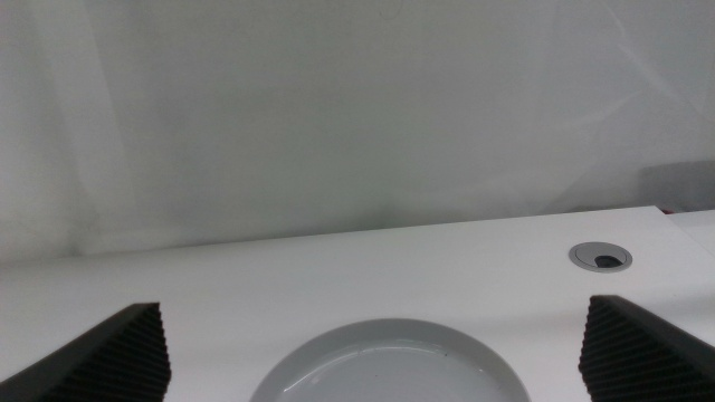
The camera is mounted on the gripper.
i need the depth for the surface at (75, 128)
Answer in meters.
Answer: 0.560 m
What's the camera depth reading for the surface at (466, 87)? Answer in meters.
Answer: 0.564 m
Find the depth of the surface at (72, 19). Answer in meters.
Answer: 0.512 m
